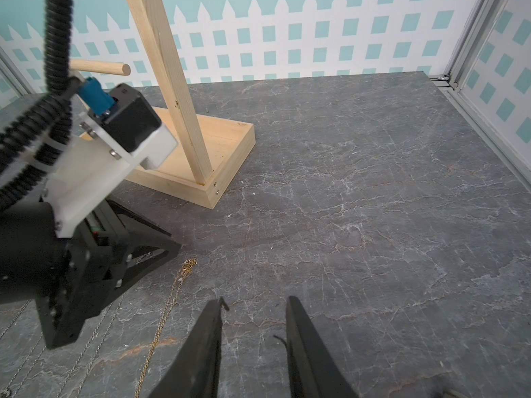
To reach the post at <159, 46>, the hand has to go left.
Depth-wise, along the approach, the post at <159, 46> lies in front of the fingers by 7 inches.
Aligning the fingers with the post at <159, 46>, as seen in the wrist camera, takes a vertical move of 4 inches up.
